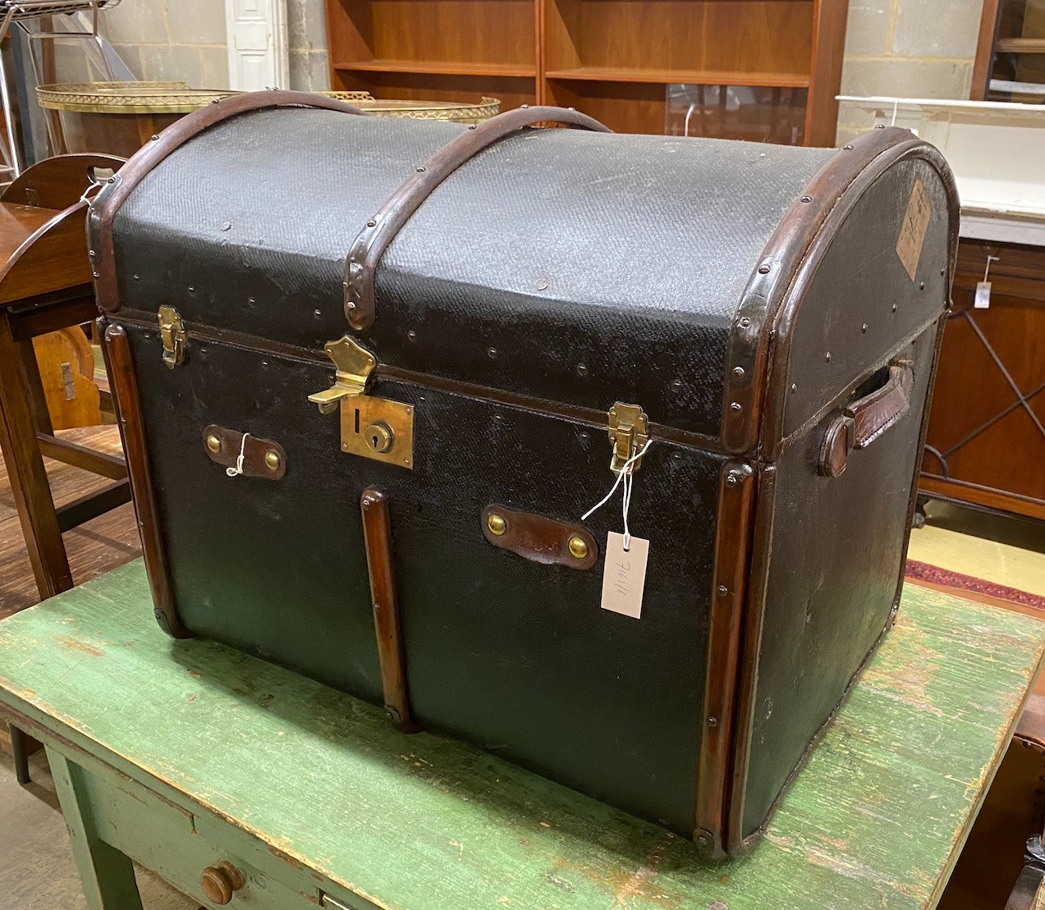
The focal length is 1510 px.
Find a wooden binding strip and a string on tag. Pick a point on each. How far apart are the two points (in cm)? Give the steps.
Wooden binding strip: pixel (724, 655), depth: about 147.1 cm
String on tag: pixel (627, 491), depth: about 149.0 cm
Offset in the image plane: about 18.5 cm
Depth offset = 149.0 - 147.1 = 1.9 cm
Distance = sqrt(offset in the image plane^2 + depth offset^2) = sqrt(18.5^2 + 1.9^2) = 18.6 cm
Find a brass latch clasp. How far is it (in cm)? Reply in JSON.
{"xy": [366, 409], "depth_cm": 164.6}
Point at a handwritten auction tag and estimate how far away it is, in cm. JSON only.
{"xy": [624, 574], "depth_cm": 152.3}
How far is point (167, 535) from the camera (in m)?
1.916
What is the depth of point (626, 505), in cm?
149.4
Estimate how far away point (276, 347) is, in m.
1.692
